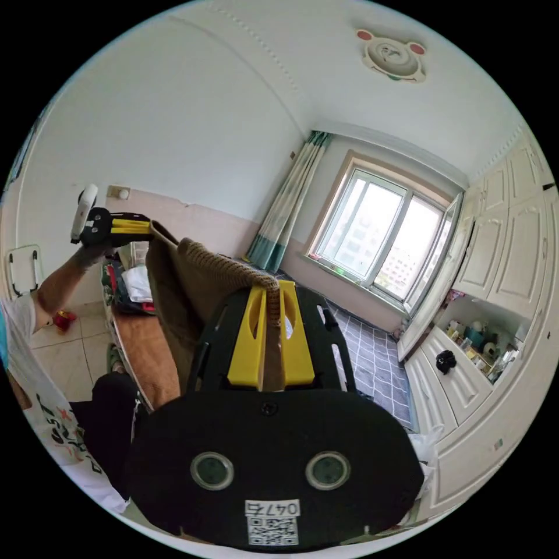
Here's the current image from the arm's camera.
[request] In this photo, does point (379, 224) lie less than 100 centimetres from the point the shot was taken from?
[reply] nope
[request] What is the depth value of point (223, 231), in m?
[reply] 2.309 metres
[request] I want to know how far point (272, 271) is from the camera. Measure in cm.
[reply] 277.7 centimetres
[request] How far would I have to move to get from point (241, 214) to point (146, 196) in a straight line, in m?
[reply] 1.454 metres
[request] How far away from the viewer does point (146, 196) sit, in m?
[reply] 1.173 metres
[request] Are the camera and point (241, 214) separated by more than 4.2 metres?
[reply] nope
